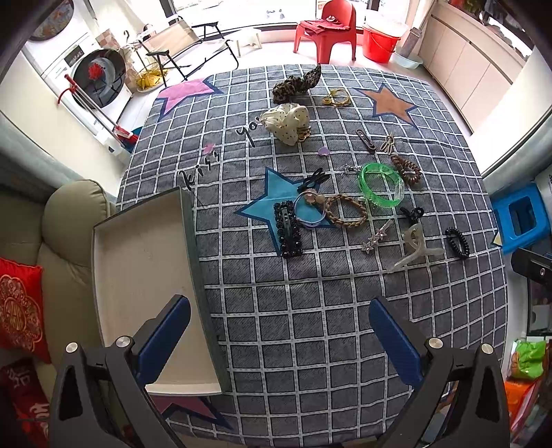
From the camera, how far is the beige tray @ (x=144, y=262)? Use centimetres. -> 29 centimetres or so.
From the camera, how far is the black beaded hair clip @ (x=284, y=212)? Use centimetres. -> 30 centimetres or so.
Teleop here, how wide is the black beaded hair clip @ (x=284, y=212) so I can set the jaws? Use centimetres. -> I'd say 3 centimetres.
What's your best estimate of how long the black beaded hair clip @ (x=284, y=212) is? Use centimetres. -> Probably 8 centimetres.
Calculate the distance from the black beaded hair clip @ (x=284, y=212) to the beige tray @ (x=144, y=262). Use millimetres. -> Approximately 232 millimetres.
